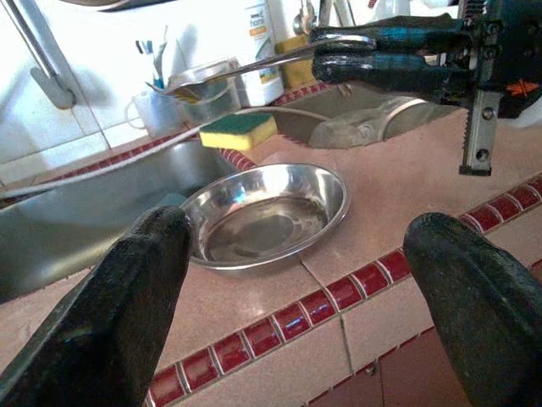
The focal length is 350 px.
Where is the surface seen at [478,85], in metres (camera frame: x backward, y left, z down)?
(-0.158, -0.097, -0.056)

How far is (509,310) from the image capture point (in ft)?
0.20

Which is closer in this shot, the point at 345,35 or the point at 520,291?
the point at 520,291

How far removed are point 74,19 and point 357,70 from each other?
1.989ft

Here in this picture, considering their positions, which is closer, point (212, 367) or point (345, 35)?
point (345, 35)

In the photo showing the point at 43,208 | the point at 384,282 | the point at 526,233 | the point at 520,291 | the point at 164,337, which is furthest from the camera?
the point at 43,208

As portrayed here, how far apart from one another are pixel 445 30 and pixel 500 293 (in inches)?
5.35

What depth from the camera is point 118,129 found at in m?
0.66

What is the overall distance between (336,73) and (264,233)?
6.47 inches

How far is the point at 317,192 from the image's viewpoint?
31.1 cm

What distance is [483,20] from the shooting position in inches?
5.90

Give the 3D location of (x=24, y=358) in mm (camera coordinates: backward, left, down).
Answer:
(-52, 38, 24)

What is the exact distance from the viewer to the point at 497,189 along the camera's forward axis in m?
0.27

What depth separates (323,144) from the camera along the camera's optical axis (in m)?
0.63

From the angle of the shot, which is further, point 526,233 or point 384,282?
point 526,233

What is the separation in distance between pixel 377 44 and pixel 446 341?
13.2 cm

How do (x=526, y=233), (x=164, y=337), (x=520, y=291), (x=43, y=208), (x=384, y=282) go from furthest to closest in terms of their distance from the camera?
(x=43, y=208) → (x=526, y=233) → (x=384, y=282) → (x=164, y=337) → (x=520, y=291)

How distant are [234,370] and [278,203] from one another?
16.3 centimetres

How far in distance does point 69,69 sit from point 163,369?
58.9 centimetres

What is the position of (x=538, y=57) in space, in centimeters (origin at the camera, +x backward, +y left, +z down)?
(-14.8, -11.7, -6.5)

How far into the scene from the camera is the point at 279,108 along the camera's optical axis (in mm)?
648

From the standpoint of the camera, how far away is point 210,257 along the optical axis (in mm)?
272

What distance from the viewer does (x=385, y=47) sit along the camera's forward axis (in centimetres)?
15.8
